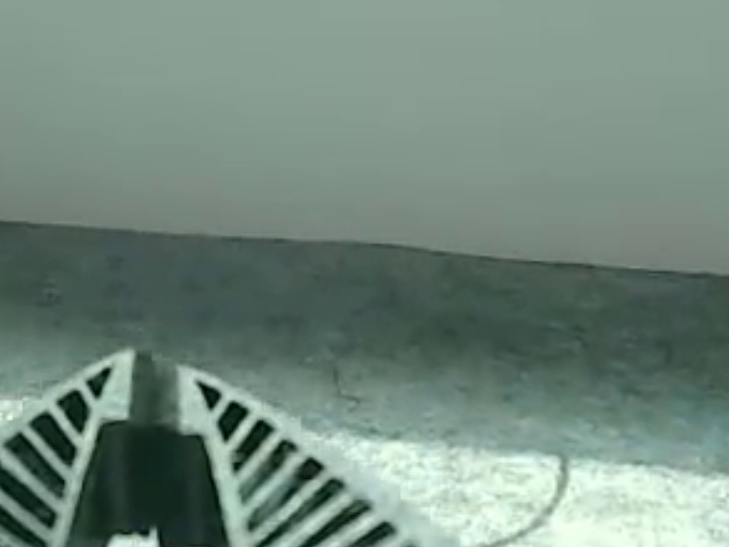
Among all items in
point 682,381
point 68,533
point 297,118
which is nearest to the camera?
point 68,533

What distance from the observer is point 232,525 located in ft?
0.324

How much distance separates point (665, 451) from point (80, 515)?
0.710ft

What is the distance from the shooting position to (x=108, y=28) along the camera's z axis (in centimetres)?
42.1

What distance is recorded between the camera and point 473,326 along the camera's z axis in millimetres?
332

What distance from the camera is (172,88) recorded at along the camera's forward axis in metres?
0.428

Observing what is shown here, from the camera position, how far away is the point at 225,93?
0.427 meters

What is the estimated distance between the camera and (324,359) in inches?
12.59

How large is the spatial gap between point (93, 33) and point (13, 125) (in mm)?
54

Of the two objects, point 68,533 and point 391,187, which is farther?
point 391,187

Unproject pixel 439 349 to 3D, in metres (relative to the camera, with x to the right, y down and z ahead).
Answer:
(0.021, 0.021, 0.324)

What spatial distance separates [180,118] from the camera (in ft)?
1.421

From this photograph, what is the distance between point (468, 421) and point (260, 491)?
0.196 meters

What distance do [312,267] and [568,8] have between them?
13.7cm

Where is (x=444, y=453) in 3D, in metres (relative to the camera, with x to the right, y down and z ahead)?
(0.019, 0.044, 0.287)

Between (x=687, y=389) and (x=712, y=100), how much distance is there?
0.139m

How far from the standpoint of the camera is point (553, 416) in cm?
30.1

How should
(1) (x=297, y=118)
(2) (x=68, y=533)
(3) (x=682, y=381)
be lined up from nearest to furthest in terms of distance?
(2) (x=68, y=533) < (3) (x=682, y=381) < (1) (x=297, y=118)

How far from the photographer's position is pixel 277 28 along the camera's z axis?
1.360 ft

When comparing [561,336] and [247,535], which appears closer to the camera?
[247,535]

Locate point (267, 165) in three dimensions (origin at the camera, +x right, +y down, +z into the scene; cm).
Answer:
(-3.8, -4.2, 43.8)
